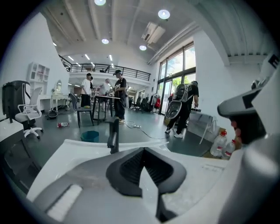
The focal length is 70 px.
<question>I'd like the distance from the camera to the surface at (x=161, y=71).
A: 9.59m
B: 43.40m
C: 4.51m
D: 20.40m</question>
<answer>C</answer>
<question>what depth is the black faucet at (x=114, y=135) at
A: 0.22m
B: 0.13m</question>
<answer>A</answer>
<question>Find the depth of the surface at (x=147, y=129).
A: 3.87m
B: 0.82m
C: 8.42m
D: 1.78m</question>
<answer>D</answer>
